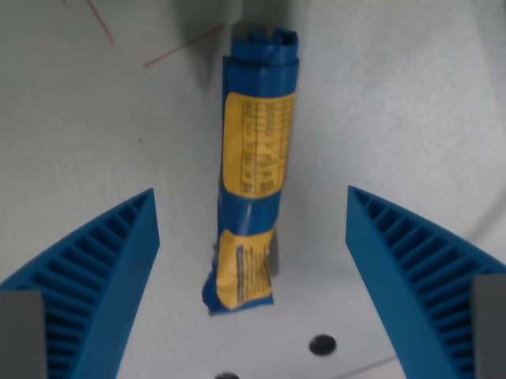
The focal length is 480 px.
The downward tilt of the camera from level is 65 degrees.
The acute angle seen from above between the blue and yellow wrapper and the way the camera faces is 7 degrees.
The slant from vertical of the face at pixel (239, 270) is 83 degrees.
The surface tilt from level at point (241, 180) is 24 degrees.
